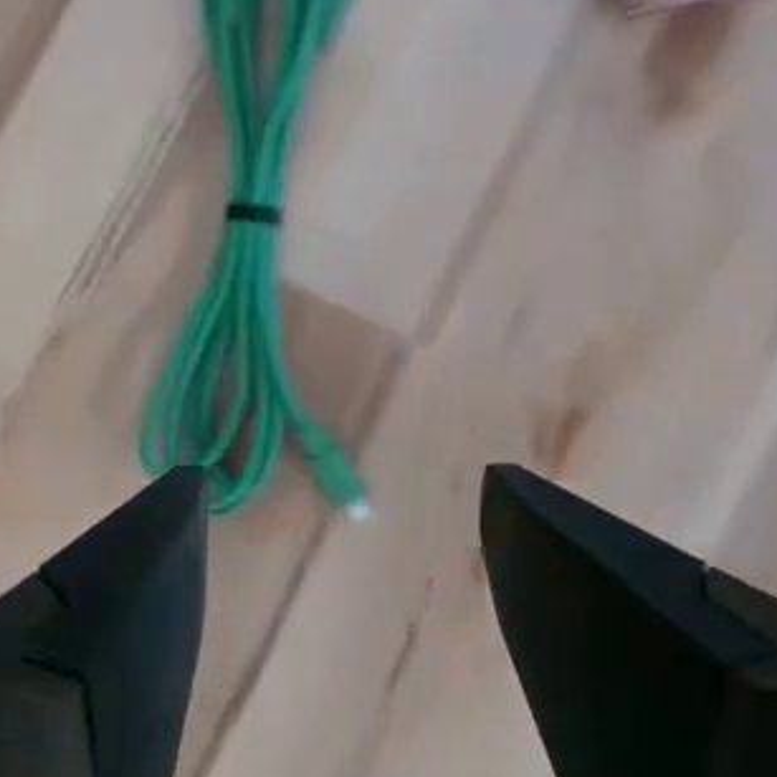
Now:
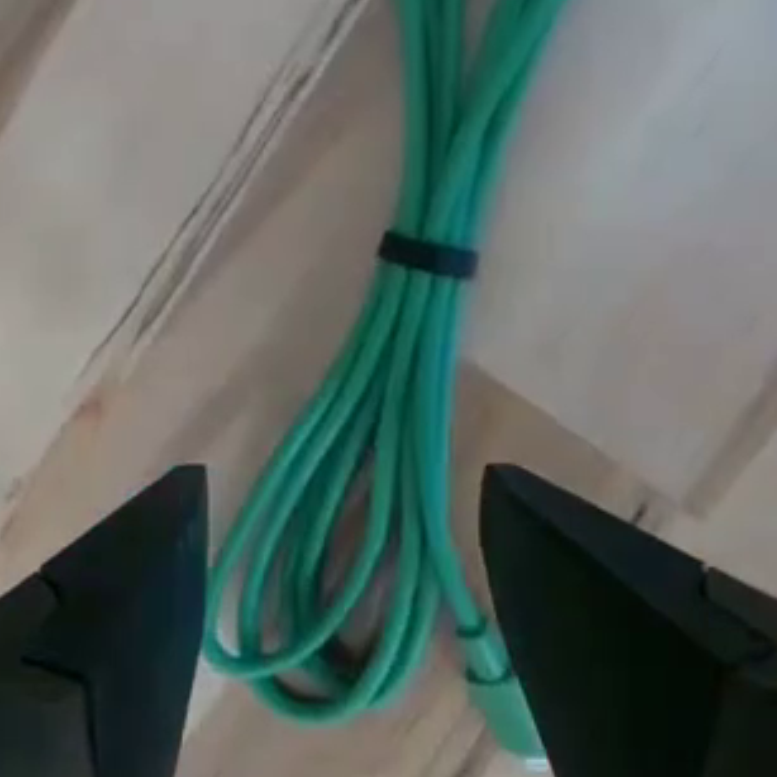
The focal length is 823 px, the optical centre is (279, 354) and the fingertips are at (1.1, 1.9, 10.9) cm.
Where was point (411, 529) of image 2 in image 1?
[263, 384]
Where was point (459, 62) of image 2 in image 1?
[257, 89]
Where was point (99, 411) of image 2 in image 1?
[60, 343]
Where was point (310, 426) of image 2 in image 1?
[192, 332]
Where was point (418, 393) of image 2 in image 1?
[258, 302]
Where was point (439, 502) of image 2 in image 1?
[275, 357]
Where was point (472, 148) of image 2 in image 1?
[270, 147]
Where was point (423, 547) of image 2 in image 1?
[271, 391]
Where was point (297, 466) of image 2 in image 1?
[188, 357]
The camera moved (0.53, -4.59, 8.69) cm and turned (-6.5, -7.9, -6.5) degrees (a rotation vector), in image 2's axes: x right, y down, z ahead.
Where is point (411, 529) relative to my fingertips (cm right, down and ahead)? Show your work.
In image 1: (263, 384)
Lens distortion: small
With the camera's turn undone = (263, 384) rotated by (6.5, 7.9, 6.5) degrees = (379, 295)
Disparity in y = 295 − 529 = -234 px
Pixels from centre = 295 − 354 = -59 px
Depth = (focal length × move down − pixels from centre × move ahead) ÷ disparity = (823 × (-4.59) − (-59) × 8.69) ÷ (-234) = (-3777.57 − (-512.71)) ÷ (-234) = -3264.86 ÷ (-234) = 14.0 cm
Right of the camera = (x − centre x) × depth ÷ focal length = (411 − 279) × 14.0 ÷ 823 = 2.2 cm
Down from the camera = (y − centre y) × depth ÷ focal length = (529 − 354) × 14.0 ÷ 823 = 3.0 cm
From the fingertips = (right, down, depth) − fingertips = (2.2, 3.0, 14.0) − (1.1, 1.9, 10.9) = (1.1, 1.1, 3.1) cm
Between the fingers? no
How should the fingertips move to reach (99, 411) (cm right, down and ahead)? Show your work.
In image 1: (60, 343)
Lens distortion: small
With the camera's turn undone = (60, 343) rotated by (6.5, 7.9, 6.5) degrees = (184, 233)
Disparity in y = 233 − 411 = -178 px
Pixels from centre = 233 − 354 = -121 px
Depth = (focal length × move down − pixels from centre × move ahead) ÷ disparity = (823 × (-4.59) − (-121) × 8.69) ÷ (-178) = (-3777.57 − (-1051.49)) ÷ (-178) = -2726.08 ÷ (-178) = 15.3 cm
Right of the camera = (x − centre x) × depth ÷ focal length = (99 − 279) × 15.3 ÷ 823 = -3.3 cm
Down from the camera = (y − centre y) × depth ÷ focal length = (411 − 354) × 15.3 ÷ 823 = 1.1 cm
From the fingertips = (right, down, depth) − fingertips = (-3.3, 1.1, 15.3) − (1.1, 1.9, 10.9) = (-4.4, -0.8, 4.4) cm
Between the fingers? no
